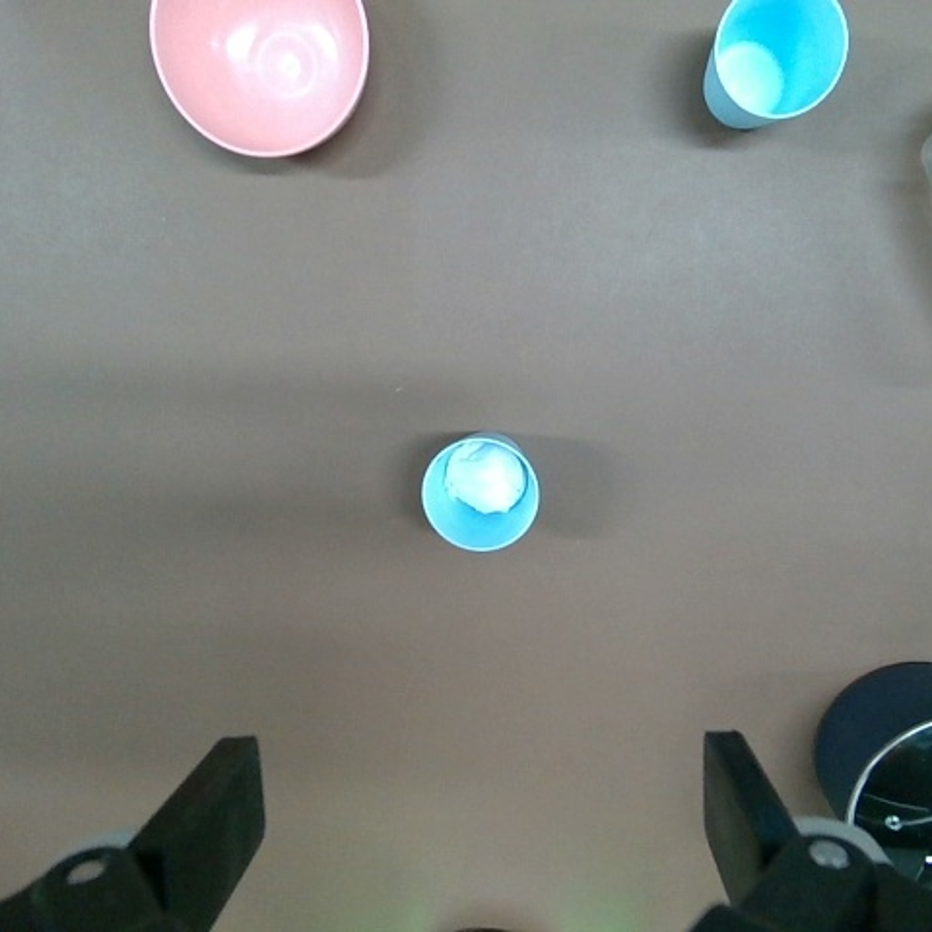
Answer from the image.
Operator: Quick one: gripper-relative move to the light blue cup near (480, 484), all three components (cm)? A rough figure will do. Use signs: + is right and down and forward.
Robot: (-3, 0, 39)
